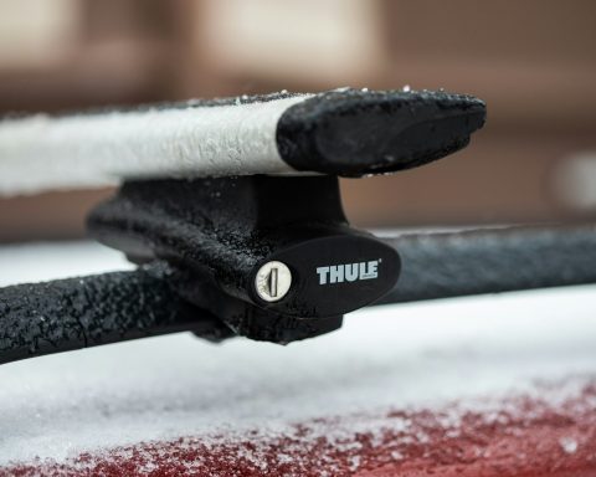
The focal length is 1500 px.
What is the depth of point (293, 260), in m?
0.699
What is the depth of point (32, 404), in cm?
76.5
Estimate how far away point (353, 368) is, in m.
0.870
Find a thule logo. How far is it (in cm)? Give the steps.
Position in the image: (348, 272)
Endpoints: (319, 276), (378, 268)
Size in the image = sqrt((378 - 319)^2 + (276 - 268)^2) = 60 px
True size ≈ 2.8 cm
Distance = focal length * true size / size in the image = 1500 * 2.8 / 60 = 70.0 cm
